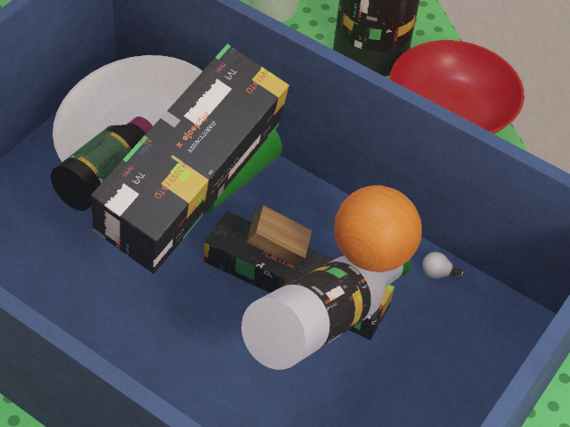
- distance camera the block located at <279, 236>
(A) 1043 mm
(B) 680 mm
- A
- For this photo, is point <60, 125> or the bottle located at <313, 311> closer to the camera?
(A) the bottle located at <313, 311>
(B) point <60, 125>
- A
- Of the two, point <216, 84> and the bowl located at <463, 81>, which is closest to the camera?
(A) the bowl located at <463, 81>
(B) point <216, 84>
- B
- Which has the lower depth value, point <137, 94> or point <354, 283>?
(A) point <354, 283>
(B) point <137, 94>
- A
- between point <430, 21> and point <14, 52> which is further from camera
(A) point <430, 21>
(B) point <14, 52>
- A
